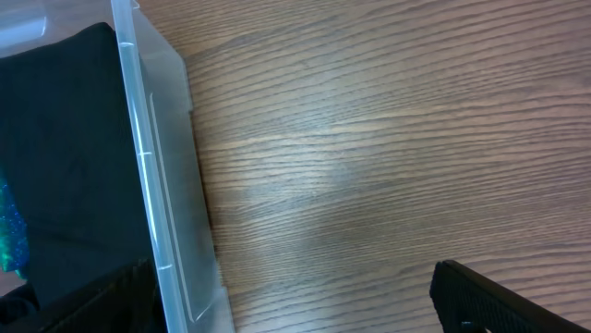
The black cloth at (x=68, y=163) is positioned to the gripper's left.
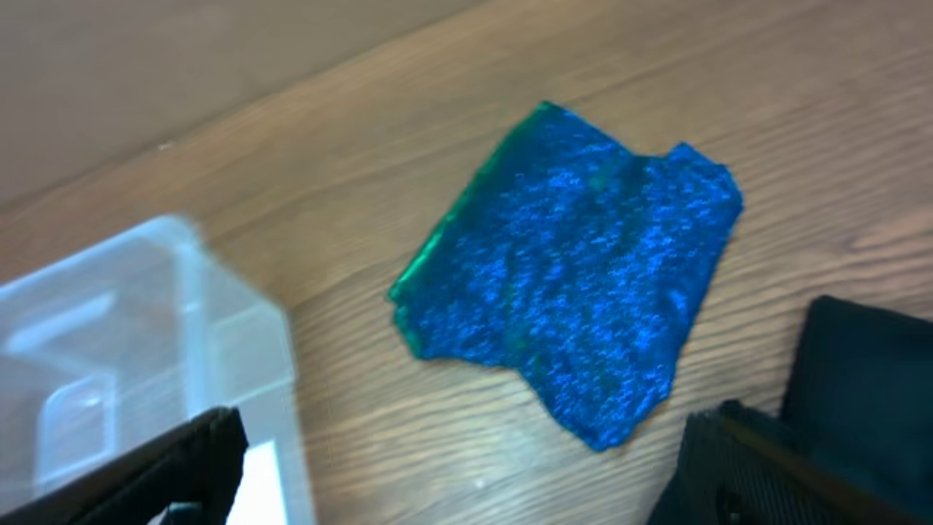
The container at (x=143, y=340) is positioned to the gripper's left.
